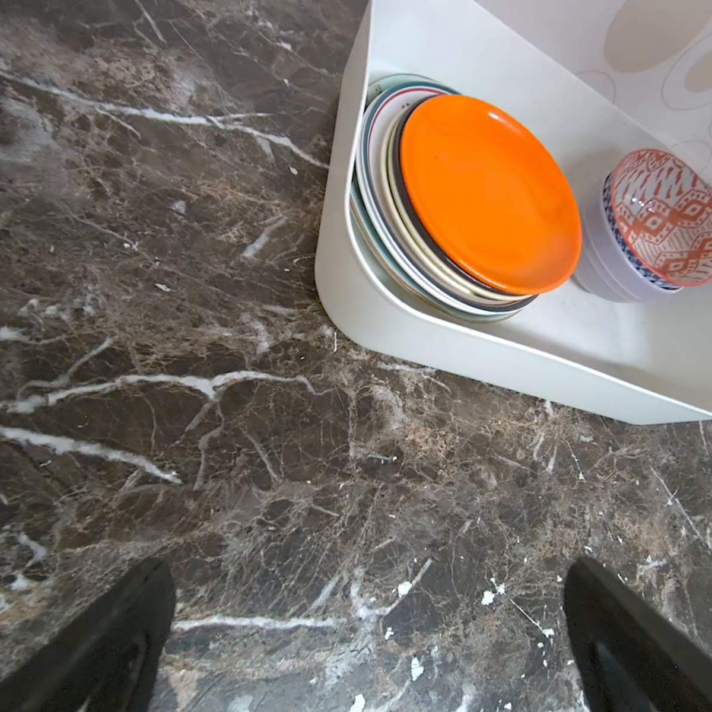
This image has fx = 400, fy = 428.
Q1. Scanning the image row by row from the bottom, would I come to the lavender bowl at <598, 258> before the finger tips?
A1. no

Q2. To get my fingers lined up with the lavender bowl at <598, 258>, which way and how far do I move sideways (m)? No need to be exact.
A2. right by 0.20m

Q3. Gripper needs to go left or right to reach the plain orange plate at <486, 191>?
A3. right

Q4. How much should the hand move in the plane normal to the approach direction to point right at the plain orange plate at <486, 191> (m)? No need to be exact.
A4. right by 0.09m / up by 0.06m

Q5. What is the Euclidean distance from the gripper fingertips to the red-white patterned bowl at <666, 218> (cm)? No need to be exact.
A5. 43cm

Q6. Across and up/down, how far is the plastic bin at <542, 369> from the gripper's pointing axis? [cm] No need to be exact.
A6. right by 11cm / down by 3cm

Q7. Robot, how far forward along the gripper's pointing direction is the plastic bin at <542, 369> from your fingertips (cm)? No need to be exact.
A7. 16cm

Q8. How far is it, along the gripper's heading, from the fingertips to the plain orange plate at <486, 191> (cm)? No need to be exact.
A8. 25cm

